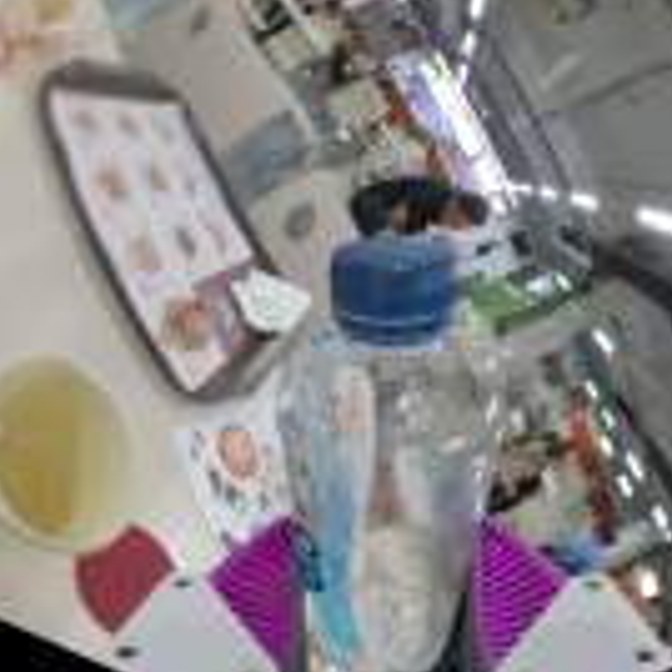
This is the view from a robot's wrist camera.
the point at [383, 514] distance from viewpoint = 0.09 m
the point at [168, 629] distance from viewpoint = 0.07 m
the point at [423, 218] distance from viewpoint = 2.57 m
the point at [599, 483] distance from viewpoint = 6.50 m
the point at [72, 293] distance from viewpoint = 0.31 m
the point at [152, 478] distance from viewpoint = 0.32 m
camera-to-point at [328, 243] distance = 0.75 m
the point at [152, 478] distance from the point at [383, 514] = 0.29 m
